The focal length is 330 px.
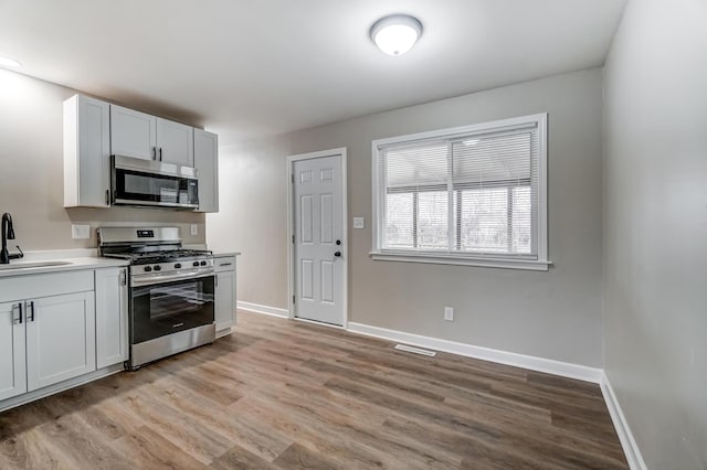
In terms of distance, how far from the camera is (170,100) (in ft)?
10.8

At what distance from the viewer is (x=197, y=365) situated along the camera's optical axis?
2.91m

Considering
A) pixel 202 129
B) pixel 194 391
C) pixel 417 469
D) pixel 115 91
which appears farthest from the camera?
pixel 202 129

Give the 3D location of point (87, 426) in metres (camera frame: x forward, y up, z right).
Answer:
(2.02, -1.16, -1.61)

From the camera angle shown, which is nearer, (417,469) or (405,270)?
(417,469)

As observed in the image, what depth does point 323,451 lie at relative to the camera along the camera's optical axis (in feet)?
5.94

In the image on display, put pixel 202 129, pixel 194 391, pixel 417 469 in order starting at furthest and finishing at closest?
pixel 202 129, pixel 194 391, pixel 417 469

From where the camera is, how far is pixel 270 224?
4.55 m

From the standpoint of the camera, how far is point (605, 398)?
91.9 inches

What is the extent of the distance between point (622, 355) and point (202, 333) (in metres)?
3.41

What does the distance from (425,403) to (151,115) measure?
3.71 metres

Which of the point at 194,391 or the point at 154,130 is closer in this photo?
the point at 194,391

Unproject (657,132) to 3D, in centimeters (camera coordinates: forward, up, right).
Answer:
(145, 44, 132)

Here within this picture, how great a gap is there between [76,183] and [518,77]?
3760mm

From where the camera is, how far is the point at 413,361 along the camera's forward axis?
3.02 metres

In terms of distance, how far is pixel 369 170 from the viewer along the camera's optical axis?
3.69 meters

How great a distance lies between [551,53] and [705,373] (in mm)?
2229

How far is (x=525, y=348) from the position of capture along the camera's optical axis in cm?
289

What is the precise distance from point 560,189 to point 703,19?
180 centimetres

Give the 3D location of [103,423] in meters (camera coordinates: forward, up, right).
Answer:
(2.05, -1.16, -1.54)

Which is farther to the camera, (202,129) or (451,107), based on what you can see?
(202,129)

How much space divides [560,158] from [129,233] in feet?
13.1

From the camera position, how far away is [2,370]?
84.2 inches
